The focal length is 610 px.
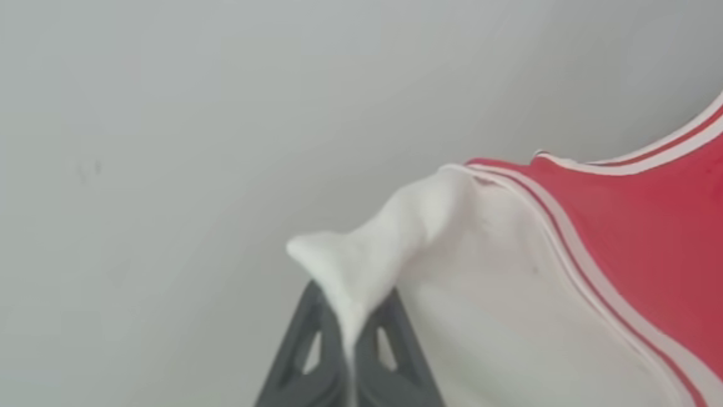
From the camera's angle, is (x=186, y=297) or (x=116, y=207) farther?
(x=186, y=297)

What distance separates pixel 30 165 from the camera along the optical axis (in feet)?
1.277

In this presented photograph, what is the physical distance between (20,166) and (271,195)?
167 millimetres

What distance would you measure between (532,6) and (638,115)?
182 millimetres

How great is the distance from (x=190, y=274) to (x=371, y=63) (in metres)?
0.209

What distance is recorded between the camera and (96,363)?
466mm

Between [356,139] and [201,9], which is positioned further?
[356,139]

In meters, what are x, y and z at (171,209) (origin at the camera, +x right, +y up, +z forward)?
(-0.135, -0.004, 0.439)

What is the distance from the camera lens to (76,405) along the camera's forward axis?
1.556 feet

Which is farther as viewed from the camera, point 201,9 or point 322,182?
point 322,182

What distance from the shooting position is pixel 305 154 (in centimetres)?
46.4

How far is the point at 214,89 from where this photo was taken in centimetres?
41.7

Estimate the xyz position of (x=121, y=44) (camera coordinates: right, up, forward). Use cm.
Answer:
(-14.7, 9.7, 38.3)

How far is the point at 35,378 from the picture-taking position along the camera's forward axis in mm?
451

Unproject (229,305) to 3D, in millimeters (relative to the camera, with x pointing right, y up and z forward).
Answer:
(-107, -82, 491)

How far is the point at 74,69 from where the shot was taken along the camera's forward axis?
14.84 inches

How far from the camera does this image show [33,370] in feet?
1.468

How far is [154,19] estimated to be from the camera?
1.260ft

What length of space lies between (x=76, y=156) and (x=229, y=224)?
114 millimetres

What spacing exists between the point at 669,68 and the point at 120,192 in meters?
0.500

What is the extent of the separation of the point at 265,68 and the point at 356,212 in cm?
14.0
